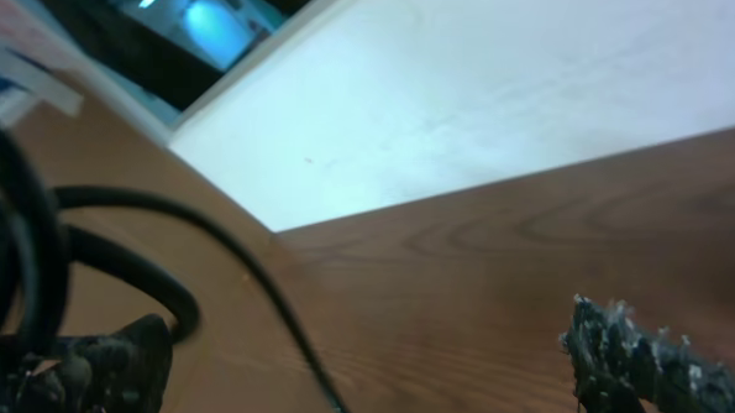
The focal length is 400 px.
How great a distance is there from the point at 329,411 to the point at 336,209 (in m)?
0.434

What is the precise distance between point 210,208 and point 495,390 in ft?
2.512

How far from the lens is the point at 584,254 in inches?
19.08

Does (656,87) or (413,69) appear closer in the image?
(656,87)

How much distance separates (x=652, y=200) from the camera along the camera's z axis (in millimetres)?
477

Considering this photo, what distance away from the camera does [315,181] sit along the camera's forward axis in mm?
836

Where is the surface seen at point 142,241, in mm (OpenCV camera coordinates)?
(-483, 76, 843)

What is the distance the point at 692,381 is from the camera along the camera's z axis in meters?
0.065

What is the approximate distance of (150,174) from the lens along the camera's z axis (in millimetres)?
879

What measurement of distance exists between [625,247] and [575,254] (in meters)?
0.054

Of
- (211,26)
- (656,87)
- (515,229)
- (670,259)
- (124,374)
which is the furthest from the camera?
(211,26)

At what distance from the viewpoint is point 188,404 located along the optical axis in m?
0.795

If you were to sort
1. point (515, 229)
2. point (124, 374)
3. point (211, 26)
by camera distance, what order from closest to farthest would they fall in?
point (124, 374) → point (515, 229) → point (211, 26)

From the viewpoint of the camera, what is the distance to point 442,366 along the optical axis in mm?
503

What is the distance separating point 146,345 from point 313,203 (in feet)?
2.699

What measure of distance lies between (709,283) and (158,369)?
1.569 feet

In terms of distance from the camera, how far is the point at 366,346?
0.605 meters

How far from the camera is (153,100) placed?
89.3 cm

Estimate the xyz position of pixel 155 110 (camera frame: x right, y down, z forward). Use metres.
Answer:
(-0.486, -0.218, 0.898)

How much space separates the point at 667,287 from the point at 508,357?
17.6cm

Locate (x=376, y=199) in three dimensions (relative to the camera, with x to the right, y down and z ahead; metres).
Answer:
(0.016, -0.014, 0.813)

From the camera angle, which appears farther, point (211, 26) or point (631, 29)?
point (211, 26)

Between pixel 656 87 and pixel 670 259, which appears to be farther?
pixel 656 87
